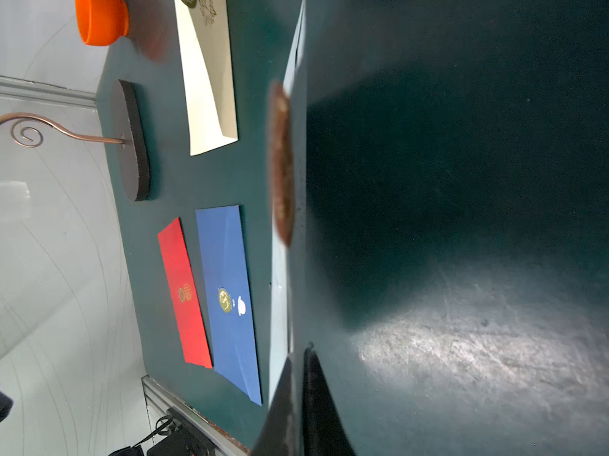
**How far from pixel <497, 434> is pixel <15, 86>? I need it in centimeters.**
96.5 centimetres

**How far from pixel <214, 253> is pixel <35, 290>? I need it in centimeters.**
55.5 centimetres

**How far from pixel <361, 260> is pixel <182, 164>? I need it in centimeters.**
30.1 centimetres

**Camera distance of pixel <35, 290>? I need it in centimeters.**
56.1 centimetres

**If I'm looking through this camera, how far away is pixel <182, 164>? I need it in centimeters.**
36.4 centimetres

